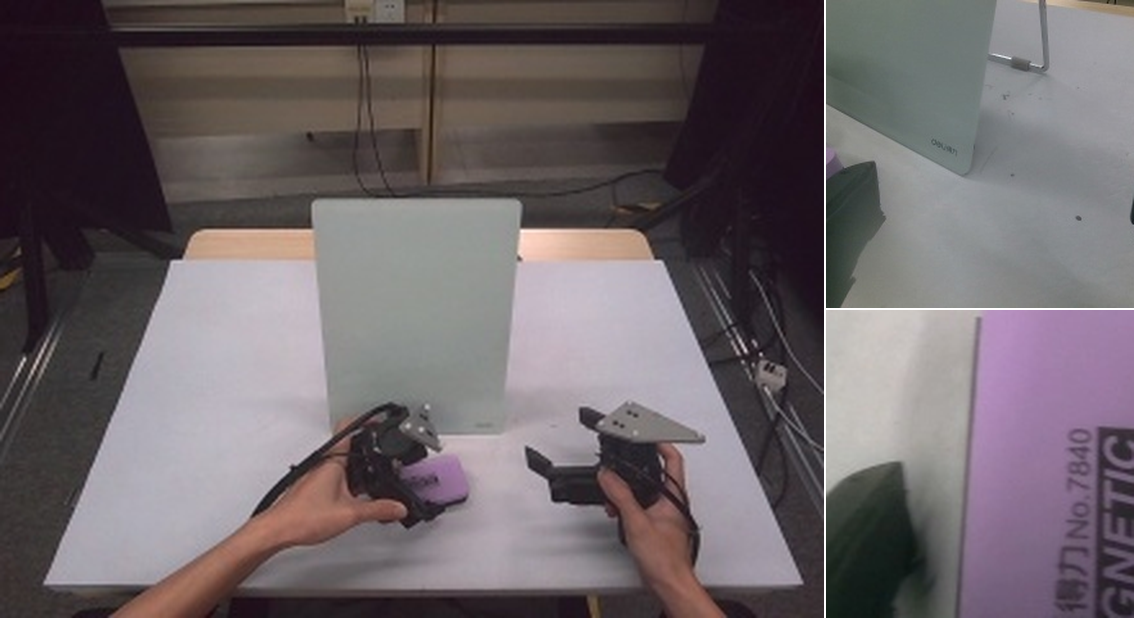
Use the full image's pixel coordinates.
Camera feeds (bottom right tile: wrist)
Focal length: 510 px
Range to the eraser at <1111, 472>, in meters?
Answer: around 0.084 meters
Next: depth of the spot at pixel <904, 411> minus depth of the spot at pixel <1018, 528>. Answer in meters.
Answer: around 0.036 meters
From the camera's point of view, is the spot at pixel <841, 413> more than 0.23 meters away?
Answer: nope
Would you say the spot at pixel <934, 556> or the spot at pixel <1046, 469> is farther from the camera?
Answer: the spot at pixel <934, 556>
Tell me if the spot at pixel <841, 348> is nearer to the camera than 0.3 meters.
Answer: yep
